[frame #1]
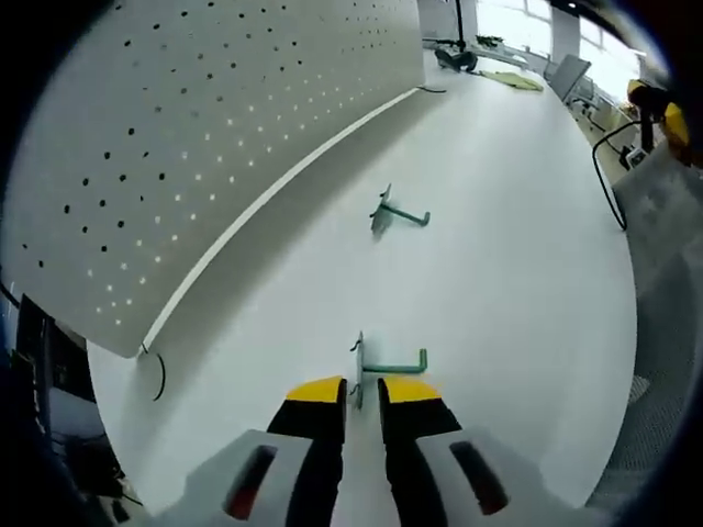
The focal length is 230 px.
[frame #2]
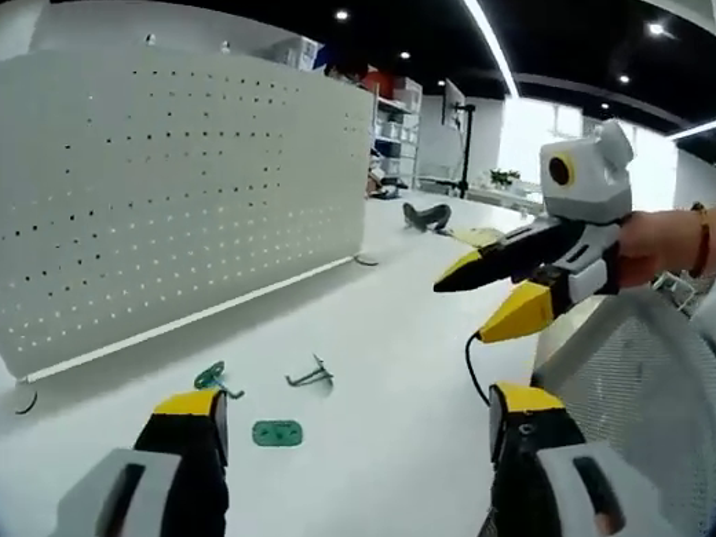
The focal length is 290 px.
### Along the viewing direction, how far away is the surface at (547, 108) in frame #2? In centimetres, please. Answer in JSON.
{"result_cm": 402.2}

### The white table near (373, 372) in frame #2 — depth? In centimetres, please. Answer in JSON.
{"result_cm": 32.2}

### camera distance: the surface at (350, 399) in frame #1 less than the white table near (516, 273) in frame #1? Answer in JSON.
{"result": true}

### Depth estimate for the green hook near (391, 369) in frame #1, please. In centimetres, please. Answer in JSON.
{"result_cm": 12.8}

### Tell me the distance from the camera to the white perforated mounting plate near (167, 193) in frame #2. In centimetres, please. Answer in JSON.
{"result_cm": 28.9}

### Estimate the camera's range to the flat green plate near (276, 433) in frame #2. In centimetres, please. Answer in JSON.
{"result_cm": 22.3}

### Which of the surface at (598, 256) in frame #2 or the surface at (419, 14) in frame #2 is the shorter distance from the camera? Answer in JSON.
{"result": "surface at (598, 256) in frame #2"}

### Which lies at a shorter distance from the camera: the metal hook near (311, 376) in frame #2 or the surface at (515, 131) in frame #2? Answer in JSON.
{"result": "metal hook near (311, 376) in frame #2"}

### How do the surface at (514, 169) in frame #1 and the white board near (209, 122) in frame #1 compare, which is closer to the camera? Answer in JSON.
{"result": "white board near (209, 122) in frame #1"}

